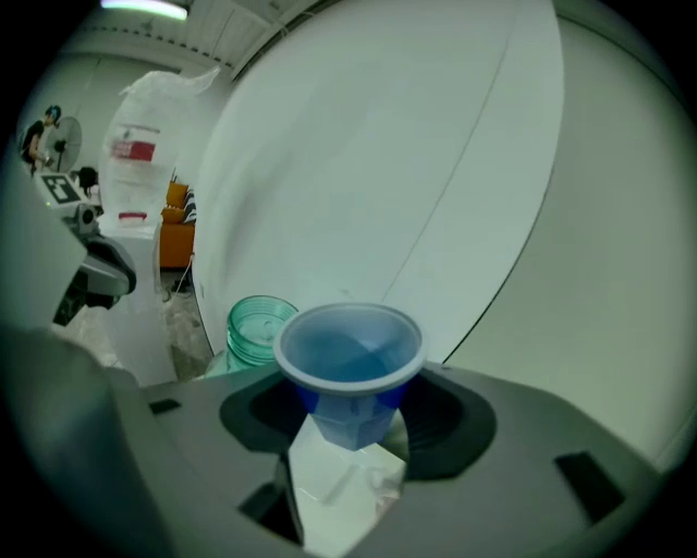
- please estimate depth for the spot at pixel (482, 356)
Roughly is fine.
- 7 inches
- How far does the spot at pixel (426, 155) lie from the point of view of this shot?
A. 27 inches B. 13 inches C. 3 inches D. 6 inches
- D. 6 inches
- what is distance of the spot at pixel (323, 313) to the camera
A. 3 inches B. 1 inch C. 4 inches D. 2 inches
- C. 4 inches
